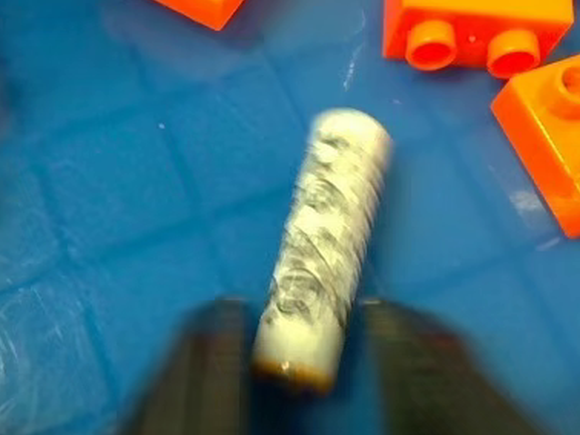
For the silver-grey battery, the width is 0.6 inches.
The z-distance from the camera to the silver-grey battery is 4.0 inches.
